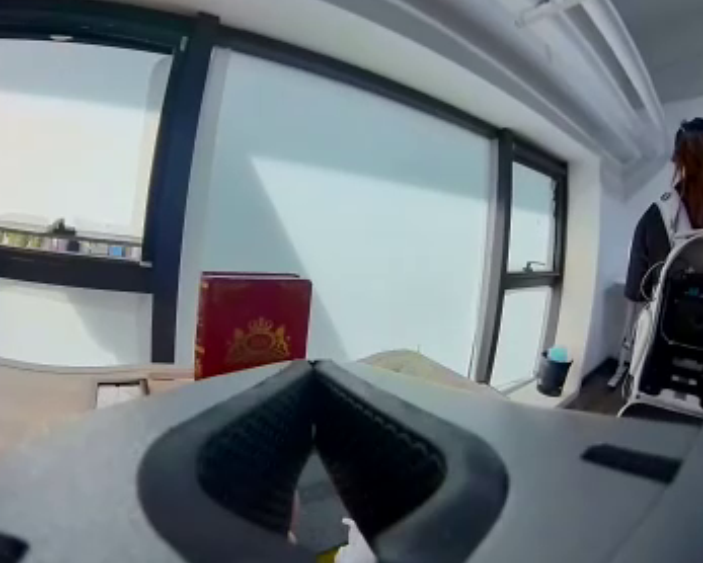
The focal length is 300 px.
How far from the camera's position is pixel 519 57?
116.5 cm

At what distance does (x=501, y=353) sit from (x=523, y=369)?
441 millimetres

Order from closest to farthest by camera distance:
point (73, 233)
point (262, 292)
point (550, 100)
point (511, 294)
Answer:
point (262, 292)
point (73, 233)
point (550, 100)
point (511, 294)

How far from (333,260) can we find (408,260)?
39.9cm

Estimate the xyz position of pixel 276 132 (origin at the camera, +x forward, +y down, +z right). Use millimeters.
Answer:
(1015, -549, -274)

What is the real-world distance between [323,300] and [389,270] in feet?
1.146

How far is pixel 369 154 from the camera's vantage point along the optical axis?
4.050 ft

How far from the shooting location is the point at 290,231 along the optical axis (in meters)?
1.132

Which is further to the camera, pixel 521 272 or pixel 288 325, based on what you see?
pixel 521 272

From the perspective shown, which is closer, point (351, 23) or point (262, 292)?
point (262, 292)

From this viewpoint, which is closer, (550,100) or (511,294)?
(550,100)

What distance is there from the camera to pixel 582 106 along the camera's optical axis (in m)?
1.557

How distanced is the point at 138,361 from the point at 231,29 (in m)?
1.240

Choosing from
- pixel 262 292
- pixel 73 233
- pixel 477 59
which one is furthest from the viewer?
pixel 477 59

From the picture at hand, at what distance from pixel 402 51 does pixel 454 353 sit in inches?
62.10

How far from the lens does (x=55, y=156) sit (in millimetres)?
728

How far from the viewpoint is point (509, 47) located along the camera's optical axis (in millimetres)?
1100

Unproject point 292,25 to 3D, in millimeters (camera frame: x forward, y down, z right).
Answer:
(789, -860, -181)

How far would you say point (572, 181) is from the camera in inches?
80.62

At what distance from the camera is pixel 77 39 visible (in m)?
0.537

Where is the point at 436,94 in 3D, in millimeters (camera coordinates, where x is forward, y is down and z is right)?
(1260, -865, 430)

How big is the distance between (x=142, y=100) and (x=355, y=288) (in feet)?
3.757

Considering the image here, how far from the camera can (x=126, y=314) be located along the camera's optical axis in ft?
2.861
